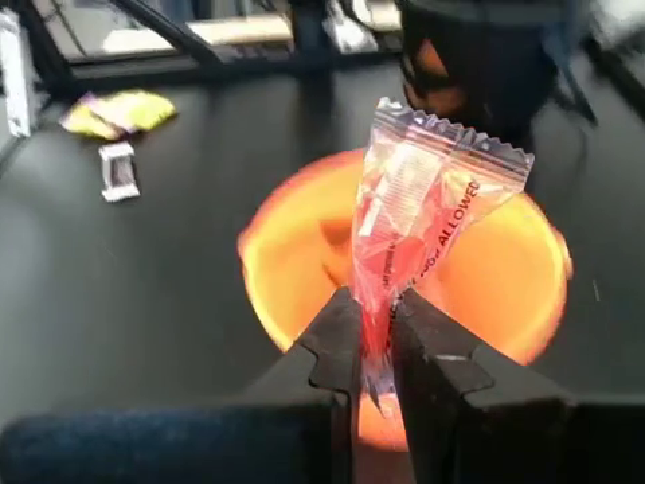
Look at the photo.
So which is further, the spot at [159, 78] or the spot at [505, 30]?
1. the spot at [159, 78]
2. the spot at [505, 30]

1. the spot at [159, 78]

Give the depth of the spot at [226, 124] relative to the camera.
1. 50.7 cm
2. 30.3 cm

1. 50.7 cm

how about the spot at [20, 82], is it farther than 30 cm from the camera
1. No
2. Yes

2. Yes

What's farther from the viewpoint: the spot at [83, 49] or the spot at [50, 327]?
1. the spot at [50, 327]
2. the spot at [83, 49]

2. the spot at [83, 49]

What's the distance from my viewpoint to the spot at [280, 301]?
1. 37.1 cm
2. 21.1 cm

2. 21.1 cm

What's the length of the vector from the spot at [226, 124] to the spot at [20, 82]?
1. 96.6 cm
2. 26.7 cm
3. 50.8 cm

2. 26.7 cm

